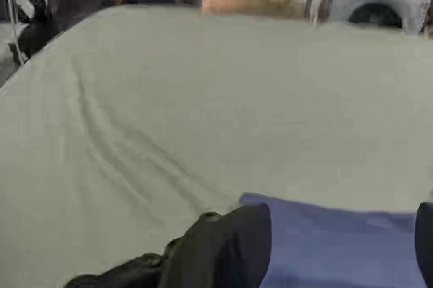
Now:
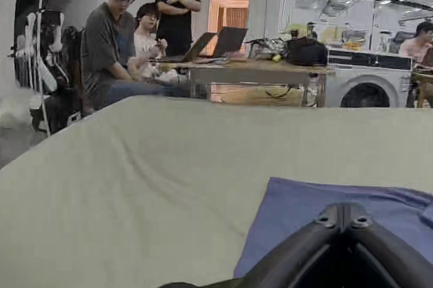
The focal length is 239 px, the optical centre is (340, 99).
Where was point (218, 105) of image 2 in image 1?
[204, 16]
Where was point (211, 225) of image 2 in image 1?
[180, 216]
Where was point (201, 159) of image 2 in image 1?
[171, 96]
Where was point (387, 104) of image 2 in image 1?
[398, 25]
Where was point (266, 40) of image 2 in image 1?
out of view
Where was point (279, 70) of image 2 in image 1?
out of view
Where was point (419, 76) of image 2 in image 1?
out of view
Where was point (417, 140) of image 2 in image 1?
out of view
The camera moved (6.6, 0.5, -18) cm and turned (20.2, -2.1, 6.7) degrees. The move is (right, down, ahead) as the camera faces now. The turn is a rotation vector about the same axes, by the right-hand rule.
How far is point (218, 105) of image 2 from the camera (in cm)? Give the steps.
Match in image 1: (204, 16)
Lens distortion: too large to triangulate
Estimated depth ≈ 104.1 cm
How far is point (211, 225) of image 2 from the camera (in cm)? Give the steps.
Match in image 1: (180, 216)
Lens distortion: too large to triangulate
Estimated depth ≈ 33.8 cm
